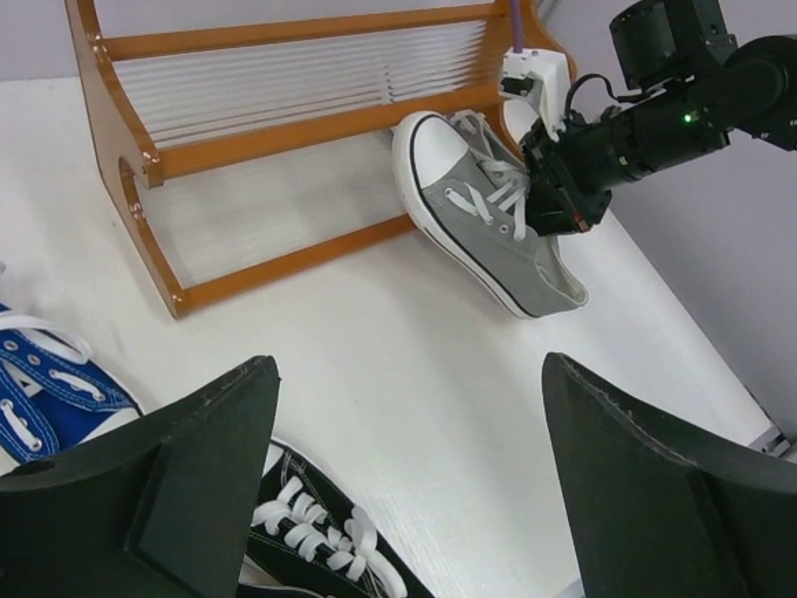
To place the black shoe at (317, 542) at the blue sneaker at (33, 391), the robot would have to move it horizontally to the left in the image.
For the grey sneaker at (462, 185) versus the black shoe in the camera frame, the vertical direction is up.
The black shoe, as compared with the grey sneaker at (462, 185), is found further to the left in the image.
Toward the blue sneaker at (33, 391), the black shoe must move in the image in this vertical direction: up.
